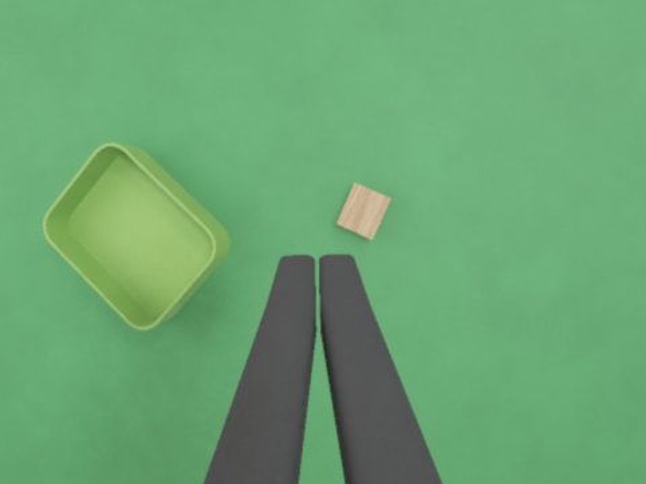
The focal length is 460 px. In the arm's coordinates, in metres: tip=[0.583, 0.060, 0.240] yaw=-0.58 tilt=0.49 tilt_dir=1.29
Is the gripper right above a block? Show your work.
Block: pixel (363, 211)
Going straight down, the gripper lands at: (364, 226)
Gap right in the image ≈ 0.000 m
Gap up in the image ≈ 0.012 m
Image right, in the arm's axes = (cos(yaw), sin(yaw)) = (cos(-0.58), sin(-0.58)) = (0.836, -0.548)
Image up, in the arm's axes = (-sin(yaw), cos(yaw)) = (0.548, 0.836)
Move = gap right * image right + gap up * image up = 0.000 * (0.836, -0.548) + 0.012 * (0.548, 0.836) = (0.007, 0.010) m
New position = tip + move = (0.583, 0.060) + (0.007, 0.010) = (0.590, 0.070) m
Distance to move = sqrt(0.007^2 + 0.010^2) = 0.012 m
Lined up (within 0.02 m)? 0.012 < 0.02, so yes
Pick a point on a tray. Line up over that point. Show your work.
Tray: pixel (136, 235)
Going straight down, the gripper lands at: (364, 226)
Gap right in the image ≈ -0.188 m
Gap up in the image ≈ -0.006 m
Image right, in the arm's axes = (cos(yaw), sin(yaw)) = (cos(-0.58), sin(-0.58)) = (0.836, -0.548)
Image up, in the arm's axes = (-sin(yaw), cos(yaw)) = (0.548, 0.836)
Move = gap right * image right + gap up * image up = -0.188 * (0.836, -0.548) + (-0.006) * (0.548, 0.836) = (-0.160, 0.098) m
New position = tip + move = (0.583, 0.060) + (-0.160, 0.098) = (0.423, 0.158) m
Distance to move = sqrt((-0.160)^2 + 0.098^2) = 0.188 m
Already lined up (within 0.02 m)? 0.188 >= 0.02, so no
